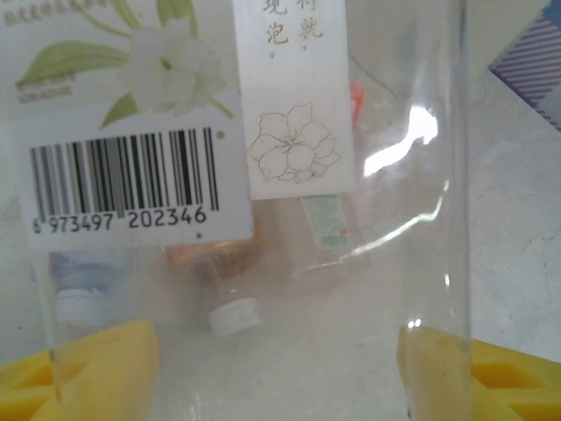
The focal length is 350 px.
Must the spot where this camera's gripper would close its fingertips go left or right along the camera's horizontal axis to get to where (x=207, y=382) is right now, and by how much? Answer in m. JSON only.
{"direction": "left", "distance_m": 0.044}

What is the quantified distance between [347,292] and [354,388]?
6.9 centimetres

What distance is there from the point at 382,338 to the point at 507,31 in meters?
0.354

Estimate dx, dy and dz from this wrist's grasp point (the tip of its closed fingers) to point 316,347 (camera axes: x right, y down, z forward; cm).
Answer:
(2.9, 6.2, 15.3)

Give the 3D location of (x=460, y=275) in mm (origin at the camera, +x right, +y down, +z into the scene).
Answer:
(165, 57, 305)

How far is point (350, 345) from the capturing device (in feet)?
0.825

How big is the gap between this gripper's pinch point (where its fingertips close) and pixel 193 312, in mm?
162

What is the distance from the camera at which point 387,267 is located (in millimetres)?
291

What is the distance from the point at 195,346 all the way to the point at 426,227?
9.02 inches

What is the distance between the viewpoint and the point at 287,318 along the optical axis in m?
0.252

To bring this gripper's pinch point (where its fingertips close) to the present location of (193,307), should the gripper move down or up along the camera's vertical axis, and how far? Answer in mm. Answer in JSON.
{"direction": "down", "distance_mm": 32}

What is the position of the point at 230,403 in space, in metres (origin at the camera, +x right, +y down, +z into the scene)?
(-0.028, 0.121, 0.215)

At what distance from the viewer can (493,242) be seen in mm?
335

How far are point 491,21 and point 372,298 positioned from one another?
311 mm

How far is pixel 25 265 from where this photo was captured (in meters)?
0.232

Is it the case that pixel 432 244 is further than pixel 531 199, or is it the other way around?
pixel 531 199

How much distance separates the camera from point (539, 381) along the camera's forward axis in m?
0.062

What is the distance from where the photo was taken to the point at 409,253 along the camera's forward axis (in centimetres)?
30.3

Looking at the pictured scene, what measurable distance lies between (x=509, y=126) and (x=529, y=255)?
0.202m

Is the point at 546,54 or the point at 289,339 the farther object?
the point at 546,54

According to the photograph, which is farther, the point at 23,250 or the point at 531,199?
the point at 531,199

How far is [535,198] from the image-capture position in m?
0.384

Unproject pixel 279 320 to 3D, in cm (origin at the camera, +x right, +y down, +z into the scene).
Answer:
(0.3, 7.9, 25.0)

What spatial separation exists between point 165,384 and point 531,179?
441mm

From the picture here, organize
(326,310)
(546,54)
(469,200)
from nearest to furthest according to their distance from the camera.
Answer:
(326,310)
(469,200)
(546,54)

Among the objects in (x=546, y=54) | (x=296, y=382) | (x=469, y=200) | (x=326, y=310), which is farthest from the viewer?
(x=546, y=54)

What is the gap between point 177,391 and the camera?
0.697ft
